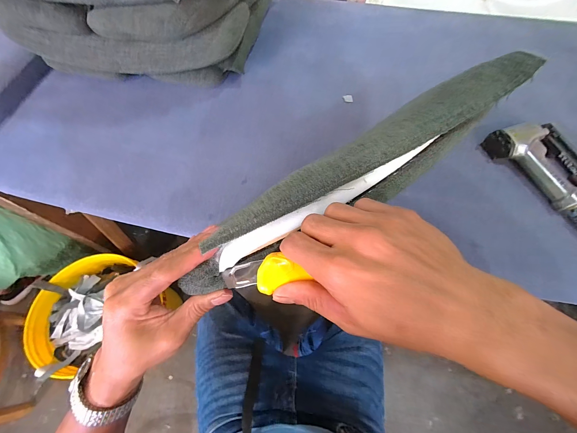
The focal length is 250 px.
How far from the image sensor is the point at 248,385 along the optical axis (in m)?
0.484

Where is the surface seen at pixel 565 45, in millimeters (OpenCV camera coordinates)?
(721, -444, 653)

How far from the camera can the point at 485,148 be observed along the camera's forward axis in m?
0.474

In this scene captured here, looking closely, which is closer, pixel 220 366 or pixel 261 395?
pixel 261 395

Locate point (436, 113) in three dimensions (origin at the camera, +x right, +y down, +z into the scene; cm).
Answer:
(14.6, -10.2, 24.9)

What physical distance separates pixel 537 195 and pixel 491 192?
0.215 feet

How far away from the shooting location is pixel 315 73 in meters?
0.575

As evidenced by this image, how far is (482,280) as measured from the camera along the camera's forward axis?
0.479ft

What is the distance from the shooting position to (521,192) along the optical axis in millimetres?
438

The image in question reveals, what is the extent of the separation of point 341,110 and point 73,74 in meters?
0.588

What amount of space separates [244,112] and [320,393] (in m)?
0.578

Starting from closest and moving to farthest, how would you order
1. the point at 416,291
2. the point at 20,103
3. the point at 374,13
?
the point at 416,291 → the point at 20,103 → the point at 374,13

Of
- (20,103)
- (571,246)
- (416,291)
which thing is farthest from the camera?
(20,103)

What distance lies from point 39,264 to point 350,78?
3.403ft

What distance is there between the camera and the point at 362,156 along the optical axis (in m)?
0.226

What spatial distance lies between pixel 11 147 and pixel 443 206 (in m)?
0.801

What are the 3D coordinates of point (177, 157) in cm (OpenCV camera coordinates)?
(-20.6, -10.9, 46.5)

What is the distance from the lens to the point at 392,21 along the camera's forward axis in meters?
0.695

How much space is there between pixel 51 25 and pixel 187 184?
342 mm

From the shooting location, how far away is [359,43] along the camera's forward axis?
2.068ft

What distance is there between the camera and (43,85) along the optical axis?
54.1cm

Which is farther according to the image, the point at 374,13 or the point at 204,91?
the point at 374,13

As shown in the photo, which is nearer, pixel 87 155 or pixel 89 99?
pixel 87 155
